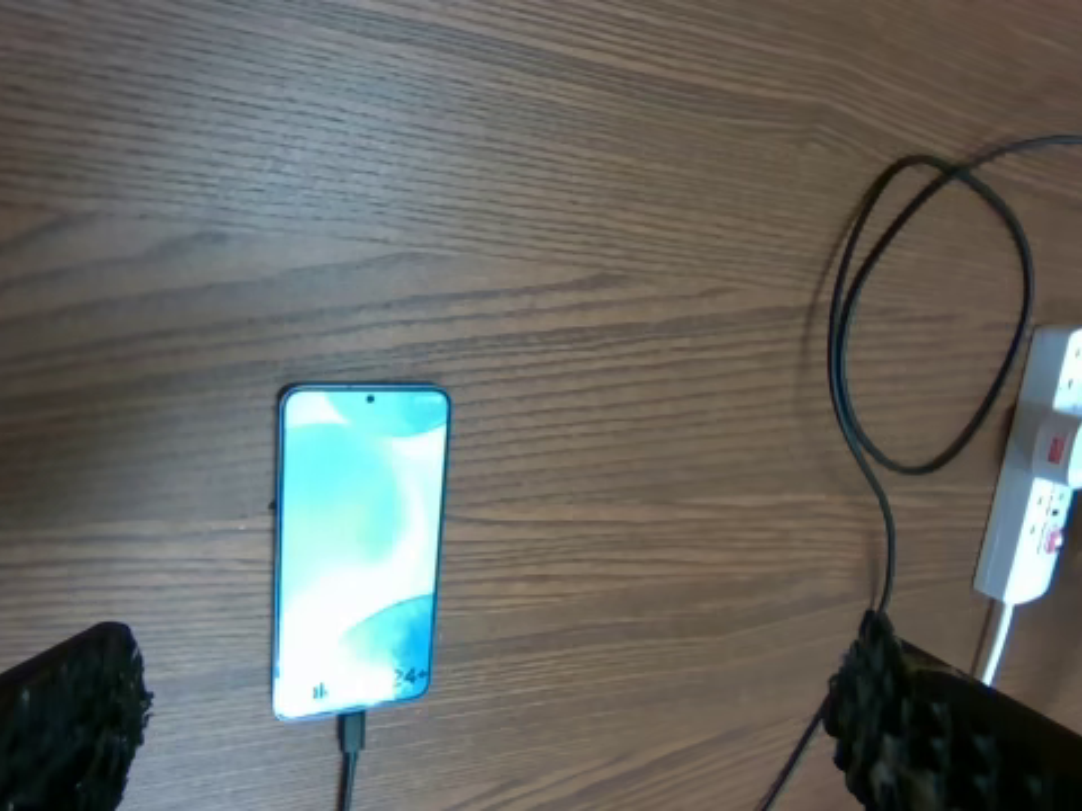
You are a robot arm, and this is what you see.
Which way should the camera pan to push the white power strip at pixel (1069, 357) out of the frame as quickly as possible: right or left? -> Left
Sweeping your eyes across the image from right to left, which do you reach first, the phone at pixel (361, 440) or the white power strip at pixel (1069, 357)? -> The white power strip
